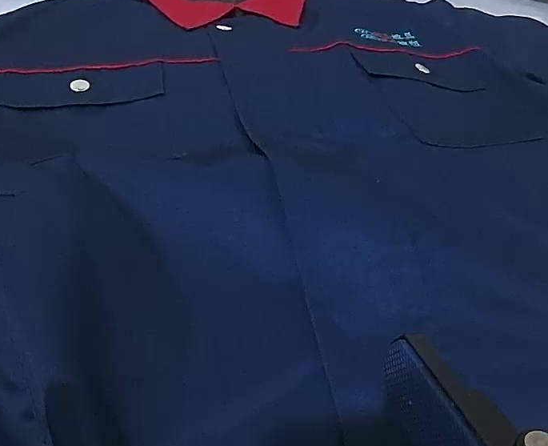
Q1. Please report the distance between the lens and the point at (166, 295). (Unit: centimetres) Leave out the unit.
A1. 20.3

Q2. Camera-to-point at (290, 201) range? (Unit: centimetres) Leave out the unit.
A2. 25.6

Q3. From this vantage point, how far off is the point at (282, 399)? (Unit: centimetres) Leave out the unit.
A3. 18.3

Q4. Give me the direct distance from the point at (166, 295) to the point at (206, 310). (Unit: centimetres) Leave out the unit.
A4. 1.8

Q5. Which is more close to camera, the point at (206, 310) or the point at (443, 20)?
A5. point at (206, 310)

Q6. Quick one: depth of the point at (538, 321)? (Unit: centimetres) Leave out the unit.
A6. 22.4

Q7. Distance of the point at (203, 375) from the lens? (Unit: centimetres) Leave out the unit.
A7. 18.3

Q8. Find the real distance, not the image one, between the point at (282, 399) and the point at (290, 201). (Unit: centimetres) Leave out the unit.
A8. 10.7

